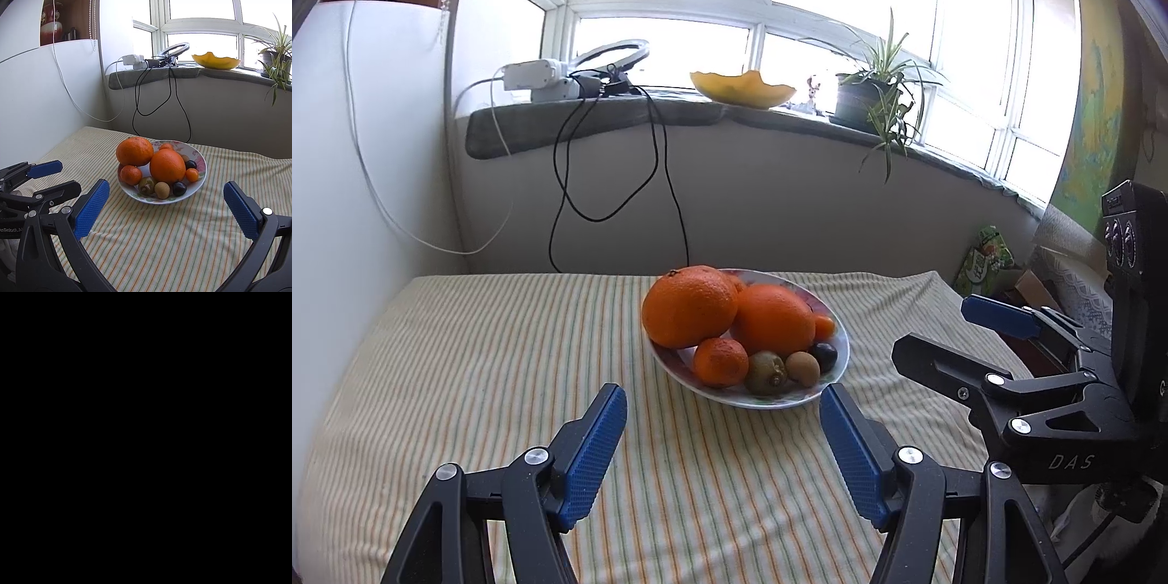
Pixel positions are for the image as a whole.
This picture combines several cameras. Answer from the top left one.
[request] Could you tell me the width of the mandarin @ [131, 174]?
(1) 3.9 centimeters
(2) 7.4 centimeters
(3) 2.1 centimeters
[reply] (1)
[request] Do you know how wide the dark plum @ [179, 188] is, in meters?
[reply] 0.023 meters
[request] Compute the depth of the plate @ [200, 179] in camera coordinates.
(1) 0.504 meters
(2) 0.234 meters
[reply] (2)
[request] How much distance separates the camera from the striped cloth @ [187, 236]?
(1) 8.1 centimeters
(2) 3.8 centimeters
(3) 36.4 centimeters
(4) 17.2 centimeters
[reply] (4)
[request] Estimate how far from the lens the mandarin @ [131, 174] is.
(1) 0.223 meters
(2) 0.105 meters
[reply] (1)
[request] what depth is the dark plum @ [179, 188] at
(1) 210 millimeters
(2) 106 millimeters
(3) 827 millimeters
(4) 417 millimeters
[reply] (1)
